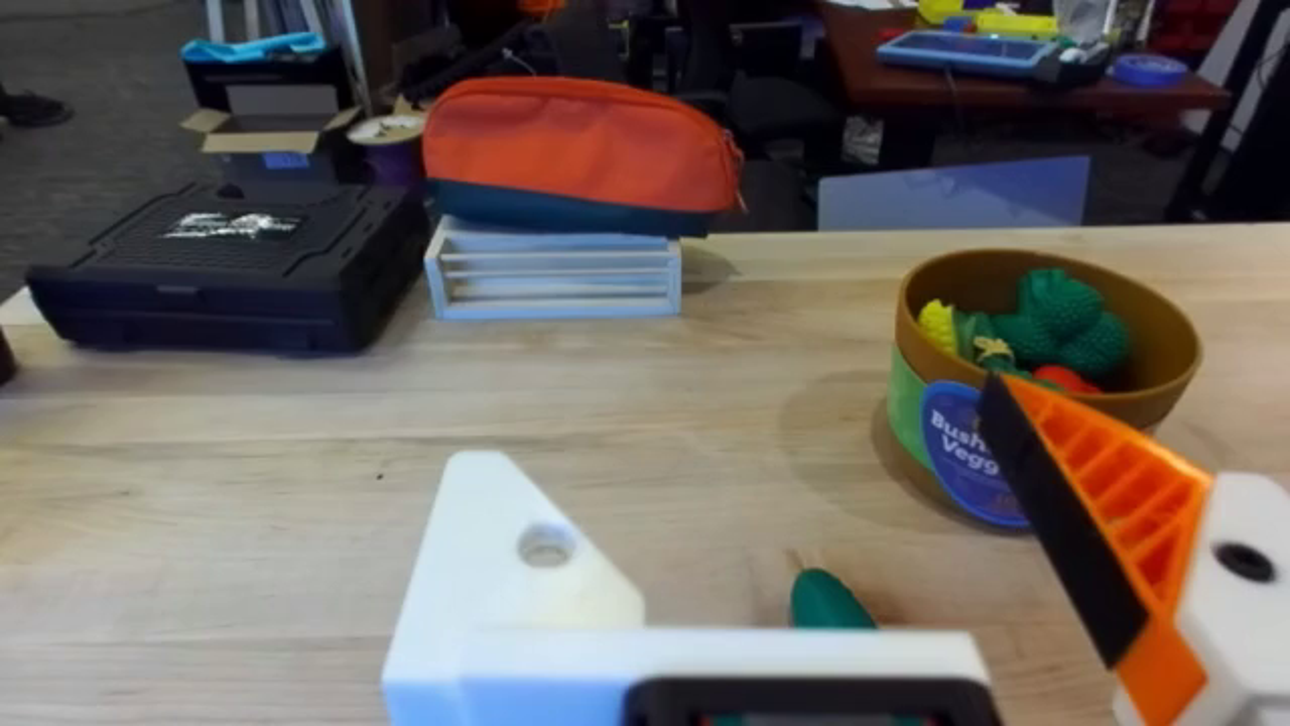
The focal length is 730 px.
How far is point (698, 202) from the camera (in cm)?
52.0
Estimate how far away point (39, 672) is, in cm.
32.0
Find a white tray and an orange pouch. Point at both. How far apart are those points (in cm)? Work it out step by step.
White tray: pixel (555, 267), depth ≈ 53.9 cm
Orange pouch: pixel (575, 146), depth ≈ 51.5 cm
Gap in the image plane ≈ 8.3 cm
Depth gap = 53.9 - 51.5 = 2.4 cm
Total distance = sqrt(gap in the image plane^2 + depth gap^2) = sqrt(8.3^2 + 2.4^2) = 8.6 cm
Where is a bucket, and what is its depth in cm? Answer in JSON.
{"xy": [948, 432], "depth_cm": 35.6}
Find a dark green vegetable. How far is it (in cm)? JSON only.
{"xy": [831, 597], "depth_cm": 31.5}
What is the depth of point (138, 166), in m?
2.754
